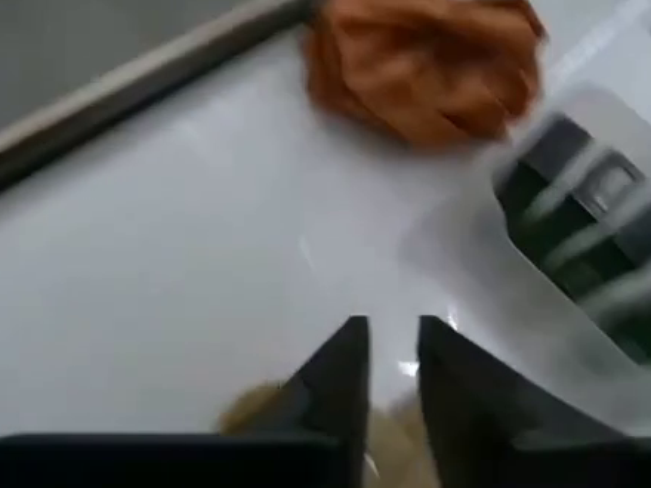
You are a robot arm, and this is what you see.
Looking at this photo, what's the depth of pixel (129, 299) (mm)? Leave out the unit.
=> 316
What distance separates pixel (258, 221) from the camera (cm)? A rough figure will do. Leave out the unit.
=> 35
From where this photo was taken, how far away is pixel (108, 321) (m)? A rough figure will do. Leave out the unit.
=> 0.31
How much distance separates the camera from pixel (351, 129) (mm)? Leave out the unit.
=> 389
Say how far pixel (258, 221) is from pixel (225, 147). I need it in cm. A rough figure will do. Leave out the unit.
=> 7
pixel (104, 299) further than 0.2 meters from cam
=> yes
